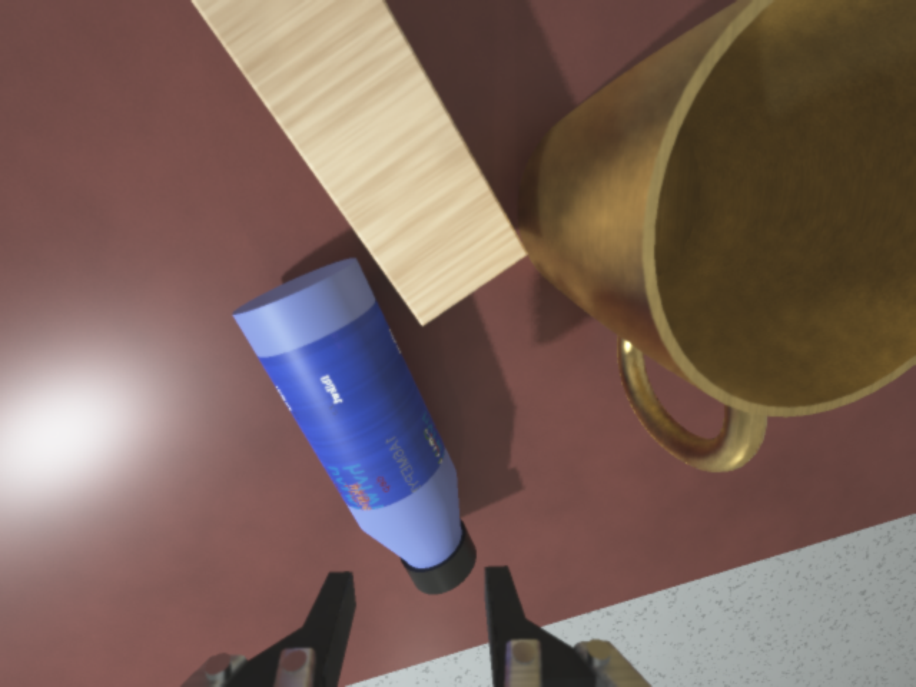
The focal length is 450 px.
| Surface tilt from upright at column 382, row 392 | 55 degrees |
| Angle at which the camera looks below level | 69 degrees |
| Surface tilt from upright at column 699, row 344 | 4 degrees |
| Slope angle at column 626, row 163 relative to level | 88 degrees |
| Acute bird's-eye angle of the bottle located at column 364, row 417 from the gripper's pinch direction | 70 degrees |
